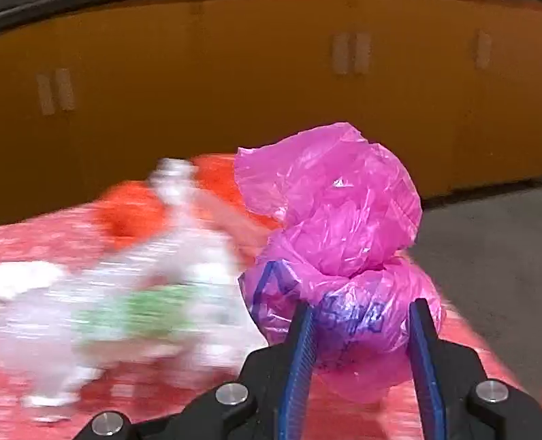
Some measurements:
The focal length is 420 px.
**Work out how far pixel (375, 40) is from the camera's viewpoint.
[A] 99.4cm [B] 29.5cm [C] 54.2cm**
[A] 99.4cm

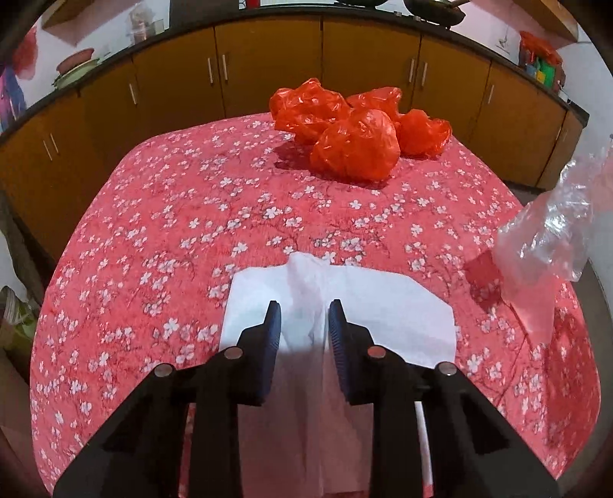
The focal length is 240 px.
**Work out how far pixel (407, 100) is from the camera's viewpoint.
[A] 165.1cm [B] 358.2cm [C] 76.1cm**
[C] 76.1cm

